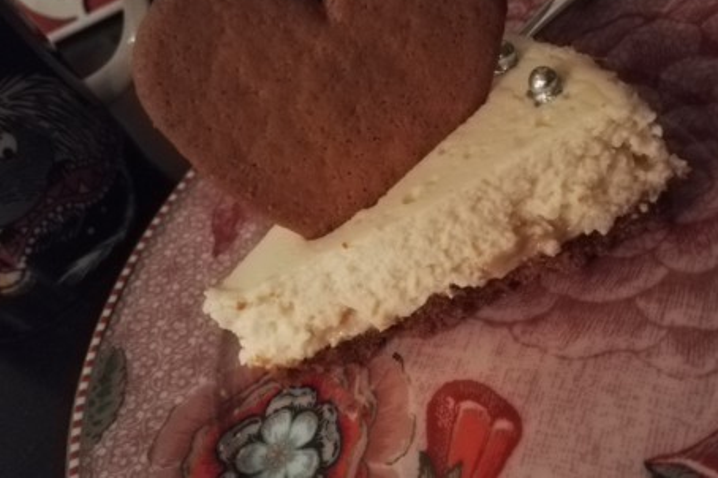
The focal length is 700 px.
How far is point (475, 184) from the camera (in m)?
0.152
